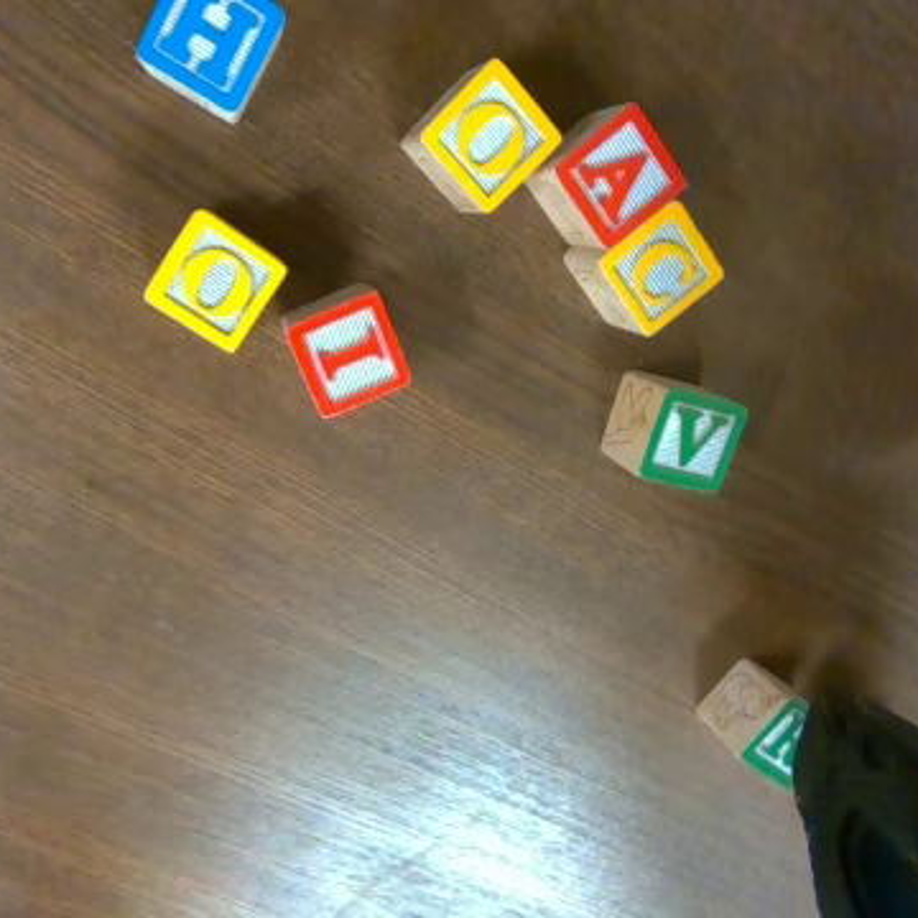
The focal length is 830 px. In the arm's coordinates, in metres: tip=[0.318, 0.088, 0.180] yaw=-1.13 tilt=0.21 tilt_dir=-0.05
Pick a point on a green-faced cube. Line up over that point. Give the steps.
Green-faced cube: at (674, 432)
Going straight down, the gripper lands at: (279, 409)
Gap right in the picture: about 0.125 m
Gap up in the picture: about -0.003 m
Picture right, in the arm's axes = (cos(yaw), sin(yaw)) = (cos(-1.13), sin(-1.13)) = (0.427, -0.904)
Picture up, in the arm's axes = (-sin(yaw), cos(yaw)) = (0.904, 0.427)
Move = gap right * picture right + gap up * picture up = 0.125 * (0.427, -0.904) + (-0.003) * (0.904, 0.427) = (0.051, -0.114) m
Target = tip + move = (0.318, 0.088) + (0.051, -0.114) = (0.369, -0.026) m
Length of the move = sqrt(0.051^2 + (-0.114)^2) = 0.125 m
Already lined up (within 0.02 m)? 0.125 >= 0.02, so no
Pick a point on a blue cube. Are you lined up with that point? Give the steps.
Blue cube: at (210, 42)
Going straight down, the gripper lands at: (279, 409)
Gap right in the picture: about -0.018 m
Gap up in the picture: about 0.106 m
Picture right, in the arm's axes = (cos(yaw), sin(yaw)) = (cos(-1.13), sin(-1.13)) = (0.427, -0.904)
Picture up, in the arm's axes = (-sin(yaw), cos(yaw)) = (0.904, 0.427)
Move = gap right * picture right + gap up * picture up = -0.018 * (0.427, -0.904) + 0.106 * (0.904, 0.427) = (0.088, 0.062) m
Target = tip + move = (0.318, 0.088) + (0.088, 0.062) = (0.406, 0.150) m
Length of the move = sqrt(0.088^2 + 0.062^2) = 0.108 m
Lined up (within 0.02 m)? 0.108 >= 0.02, so no
